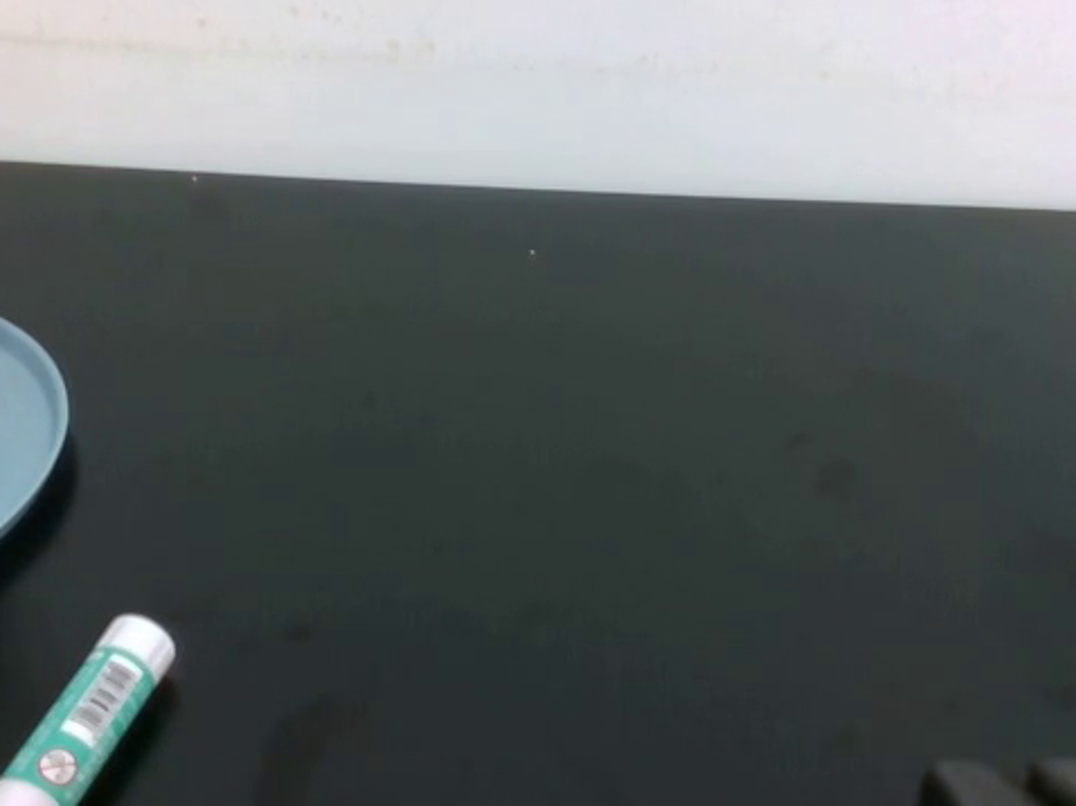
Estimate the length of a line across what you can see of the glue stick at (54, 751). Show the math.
True span ≈ 1.6 cm
Opposite edges: (33, 737), (92, 777)
Apparent span = √((92 - 33)² + (777 - 737)²) = 71 px
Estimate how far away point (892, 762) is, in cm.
32.7
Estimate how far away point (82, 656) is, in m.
0.34
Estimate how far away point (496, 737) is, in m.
0.33
